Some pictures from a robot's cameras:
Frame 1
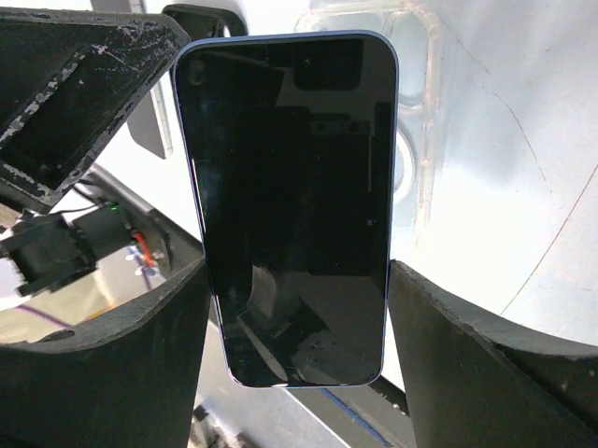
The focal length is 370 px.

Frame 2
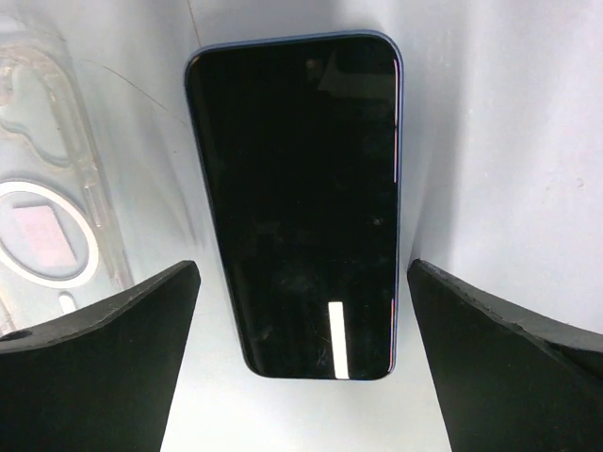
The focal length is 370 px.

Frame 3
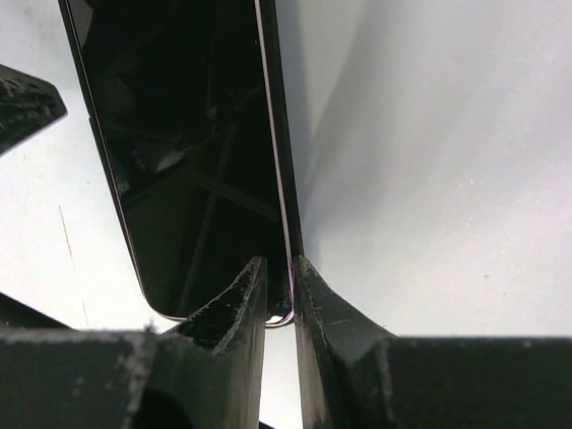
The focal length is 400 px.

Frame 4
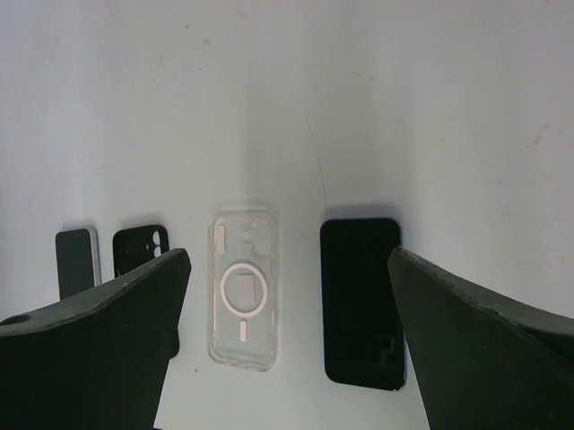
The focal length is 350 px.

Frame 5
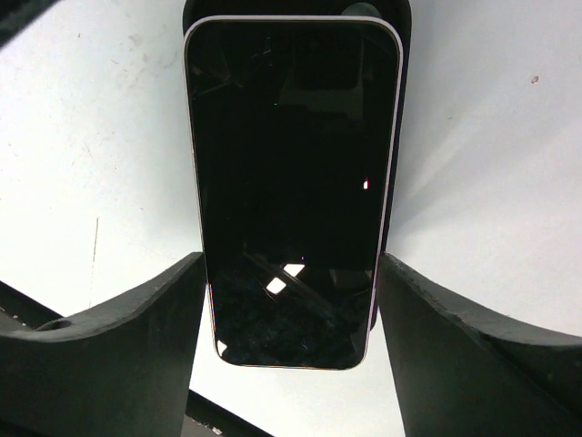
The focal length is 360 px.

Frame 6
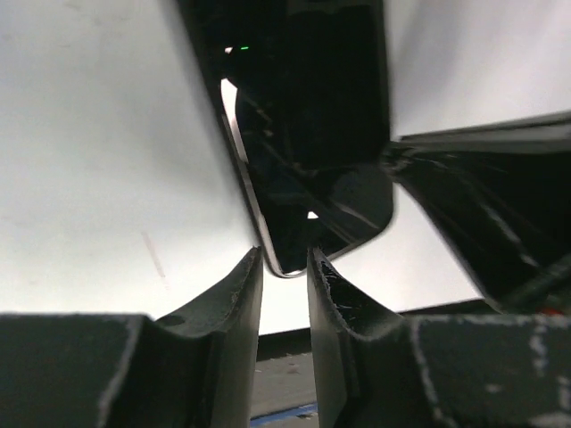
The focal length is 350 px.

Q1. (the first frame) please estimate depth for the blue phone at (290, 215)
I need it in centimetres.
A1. I'd estimate 13.6 cm.

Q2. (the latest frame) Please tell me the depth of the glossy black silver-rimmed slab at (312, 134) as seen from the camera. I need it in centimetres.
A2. Estimated at 14.8 cm.

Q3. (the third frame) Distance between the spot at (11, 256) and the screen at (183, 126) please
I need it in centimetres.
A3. Somewhere around 13.8 cm.

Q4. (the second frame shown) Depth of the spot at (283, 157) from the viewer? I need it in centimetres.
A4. It's 13.3 cm away.

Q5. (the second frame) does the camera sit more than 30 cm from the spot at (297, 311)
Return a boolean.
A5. false

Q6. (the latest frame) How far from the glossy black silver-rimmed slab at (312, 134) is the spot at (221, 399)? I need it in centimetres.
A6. About 11.0 cm.

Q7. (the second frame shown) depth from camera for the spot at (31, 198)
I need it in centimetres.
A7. 16.2 cm or so.

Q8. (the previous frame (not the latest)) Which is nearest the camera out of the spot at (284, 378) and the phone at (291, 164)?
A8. The phone at (291, 164) is nearer the lens.

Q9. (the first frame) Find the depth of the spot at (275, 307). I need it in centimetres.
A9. Looks like 15.0 cm.

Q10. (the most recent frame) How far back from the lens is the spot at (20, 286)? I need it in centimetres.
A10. Its depth is about 13.6 cm.

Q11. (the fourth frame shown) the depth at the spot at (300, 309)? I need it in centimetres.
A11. Roughly 33.2 cm from the viewpoint.

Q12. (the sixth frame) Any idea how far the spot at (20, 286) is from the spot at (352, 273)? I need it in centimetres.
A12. Around 16.3 cm.

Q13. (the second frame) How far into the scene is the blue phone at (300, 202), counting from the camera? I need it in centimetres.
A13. Approximately 13.9 cm.

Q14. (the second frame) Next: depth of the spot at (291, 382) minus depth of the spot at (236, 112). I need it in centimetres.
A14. That's about 6.2 cm.

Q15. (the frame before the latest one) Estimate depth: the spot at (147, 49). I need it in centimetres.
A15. I'd say 13.3 cm.

